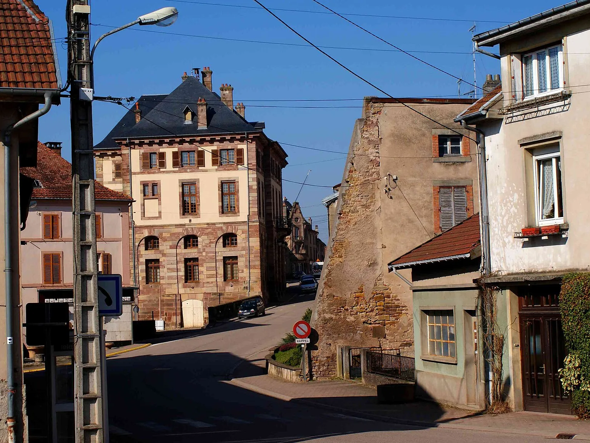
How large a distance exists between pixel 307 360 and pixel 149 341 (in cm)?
2218

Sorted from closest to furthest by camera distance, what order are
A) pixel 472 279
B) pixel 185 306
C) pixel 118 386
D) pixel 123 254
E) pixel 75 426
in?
pixel 75 426 < pixel 472 279 < pixel 118 386 < pixel 123 254 < pixel 185 306

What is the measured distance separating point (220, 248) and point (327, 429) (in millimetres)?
49541

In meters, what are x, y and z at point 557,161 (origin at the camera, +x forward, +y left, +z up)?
(17.23, -5.48, 1.26)

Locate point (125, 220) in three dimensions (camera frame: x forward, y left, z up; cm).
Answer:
(4993, 1043, 5)

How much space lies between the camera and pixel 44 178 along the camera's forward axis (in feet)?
162

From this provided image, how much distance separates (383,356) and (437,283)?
550 centimetres

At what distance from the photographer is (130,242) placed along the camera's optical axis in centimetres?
6521

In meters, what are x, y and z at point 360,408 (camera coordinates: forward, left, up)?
(20.38, -1.63, -4.66)

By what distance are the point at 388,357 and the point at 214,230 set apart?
41594mm

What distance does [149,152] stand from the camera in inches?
2609

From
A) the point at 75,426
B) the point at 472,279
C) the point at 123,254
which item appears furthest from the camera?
the point at 123,254

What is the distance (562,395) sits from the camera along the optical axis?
16.9 metres

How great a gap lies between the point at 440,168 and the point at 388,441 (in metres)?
17.0

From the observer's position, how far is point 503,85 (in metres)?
18.3

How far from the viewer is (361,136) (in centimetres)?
2910

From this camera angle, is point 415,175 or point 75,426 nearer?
point 75,426

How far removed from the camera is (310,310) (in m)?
32.3

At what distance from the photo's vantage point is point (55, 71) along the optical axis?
1228 centimetres

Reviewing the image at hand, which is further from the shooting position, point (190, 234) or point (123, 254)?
point (190, 234)

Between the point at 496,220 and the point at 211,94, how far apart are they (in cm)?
5510

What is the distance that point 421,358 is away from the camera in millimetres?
21641

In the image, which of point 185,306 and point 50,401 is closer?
point 50,401
